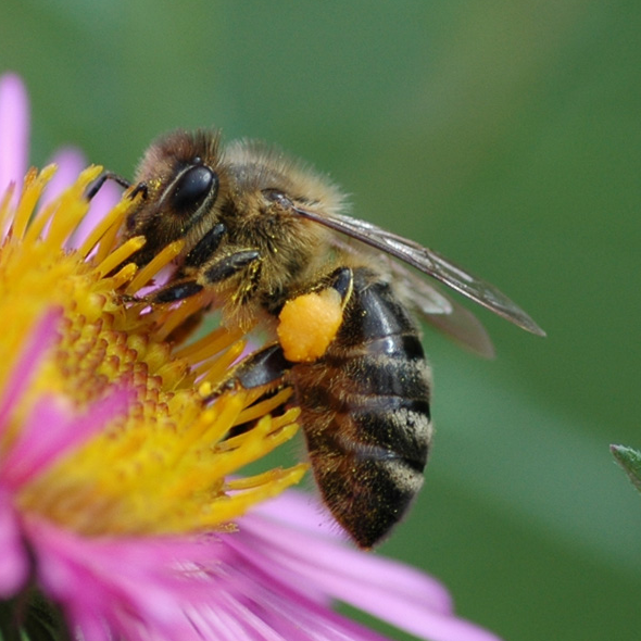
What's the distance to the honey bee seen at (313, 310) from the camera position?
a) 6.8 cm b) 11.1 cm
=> a)
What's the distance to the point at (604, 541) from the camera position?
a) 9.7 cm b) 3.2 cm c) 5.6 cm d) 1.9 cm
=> a)
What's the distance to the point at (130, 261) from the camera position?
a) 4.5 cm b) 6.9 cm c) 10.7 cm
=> b)
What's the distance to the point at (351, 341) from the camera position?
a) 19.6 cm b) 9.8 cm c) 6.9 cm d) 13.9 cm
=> c)
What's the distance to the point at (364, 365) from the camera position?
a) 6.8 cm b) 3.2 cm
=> a)
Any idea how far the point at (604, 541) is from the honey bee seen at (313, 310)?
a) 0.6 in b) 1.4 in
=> b)
